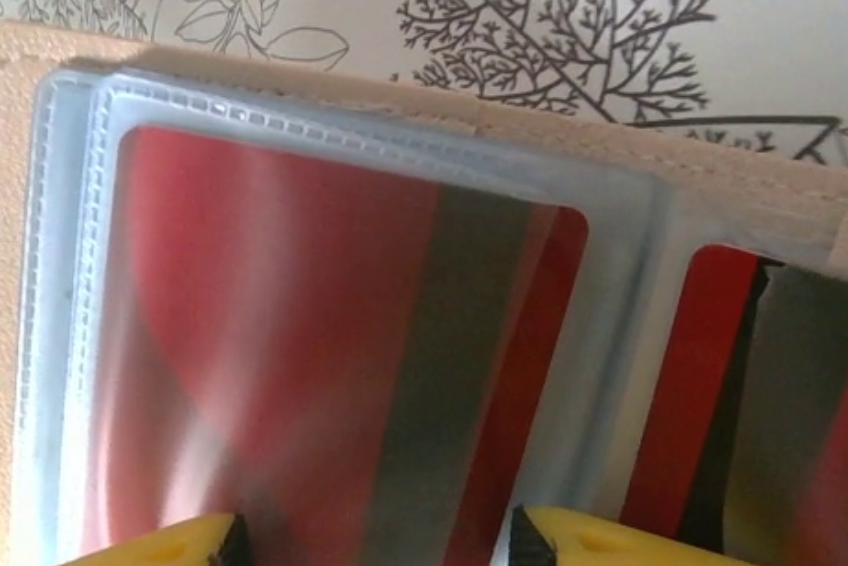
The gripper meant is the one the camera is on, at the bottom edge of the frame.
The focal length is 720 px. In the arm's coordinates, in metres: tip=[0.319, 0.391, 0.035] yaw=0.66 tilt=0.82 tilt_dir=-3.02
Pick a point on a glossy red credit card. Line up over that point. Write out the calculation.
Glossy red credit card: at (333, 381)
Spot straight below the gripper: (383, 543)
Offset right in the image ≈ -0.001 m
Offset up in the image ≈ 0.023 m
Image right, in the arm's axes = (cos(yaw), sin(yaw)) = (cos(0.66), sin(0.66)) = (0.790, 0.613)
Image up, in the arm's axes = (-sin(yaw), cos(yaw)) = (-0.613, 0.790)
Move = offset right * image right + offset up * image up = -0.001 * (0.790, 0.613) + 0.023 * (-0.613, 0.790) = (-0.015, 0.018) m
Target = tip + move = (0.319, 0.391) + (-0.015, 0.018) = (0.304, 0.409) m
Distance to move = sqrt((-0.015)^2 + 0.018^2) = 0.023 m
Lined up to begin with (within 0.02 m)? 0.023 >= 0.02, so no
